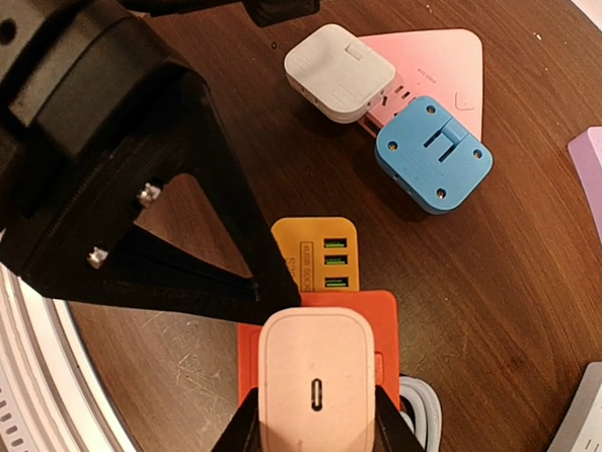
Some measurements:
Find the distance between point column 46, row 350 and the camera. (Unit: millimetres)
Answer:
196 mm or so.
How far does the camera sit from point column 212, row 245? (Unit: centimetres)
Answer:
It's 22.1 cm away.
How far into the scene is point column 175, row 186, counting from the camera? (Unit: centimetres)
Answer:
Point column 175, row 186 sits about 23.2 cm away.
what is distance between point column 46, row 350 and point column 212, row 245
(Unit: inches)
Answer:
Looks like 6.2 in.
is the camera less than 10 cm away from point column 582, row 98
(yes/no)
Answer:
No.
